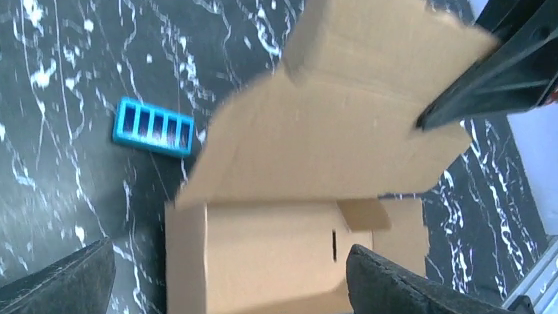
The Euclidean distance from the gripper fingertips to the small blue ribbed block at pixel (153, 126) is 17.0 cm.
